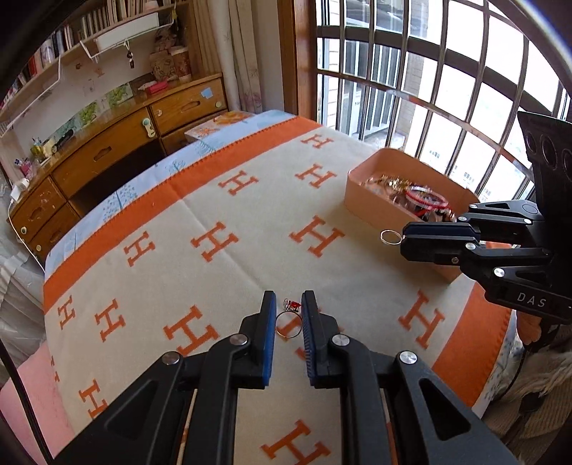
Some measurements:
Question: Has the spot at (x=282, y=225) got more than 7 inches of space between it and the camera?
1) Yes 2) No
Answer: 1)

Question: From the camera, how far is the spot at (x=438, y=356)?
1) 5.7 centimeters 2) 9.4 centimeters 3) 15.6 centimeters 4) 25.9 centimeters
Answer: 3)

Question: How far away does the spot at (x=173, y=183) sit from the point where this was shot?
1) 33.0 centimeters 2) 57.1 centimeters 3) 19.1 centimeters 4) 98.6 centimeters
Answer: 1)

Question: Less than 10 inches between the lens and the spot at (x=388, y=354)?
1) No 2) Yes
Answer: 2)

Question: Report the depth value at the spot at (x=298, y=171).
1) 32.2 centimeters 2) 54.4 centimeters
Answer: 1)

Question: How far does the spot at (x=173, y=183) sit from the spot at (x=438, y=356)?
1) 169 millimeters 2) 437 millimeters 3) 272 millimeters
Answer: 2)

